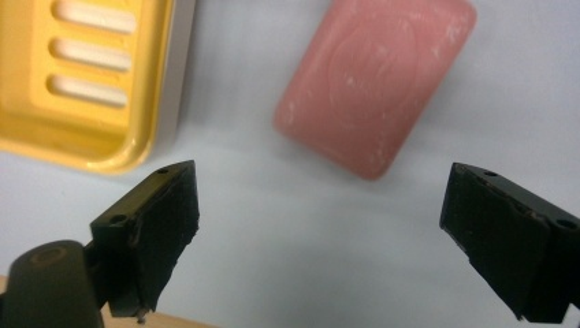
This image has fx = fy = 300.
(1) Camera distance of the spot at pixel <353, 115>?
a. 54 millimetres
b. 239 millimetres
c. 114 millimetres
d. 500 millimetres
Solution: c
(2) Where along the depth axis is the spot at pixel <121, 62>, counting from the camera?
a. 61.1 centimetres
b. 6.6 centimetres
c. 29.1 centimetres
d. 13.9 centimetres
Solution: d
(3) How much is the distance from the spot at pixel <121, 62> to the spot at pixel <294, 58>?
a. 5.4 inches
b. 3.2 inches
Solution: b
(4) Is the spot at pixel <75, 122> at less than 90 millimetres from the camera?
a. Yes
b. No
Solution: b
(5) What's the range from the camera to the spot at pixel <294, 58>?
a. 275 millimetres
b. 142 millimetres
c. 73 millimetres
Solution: b
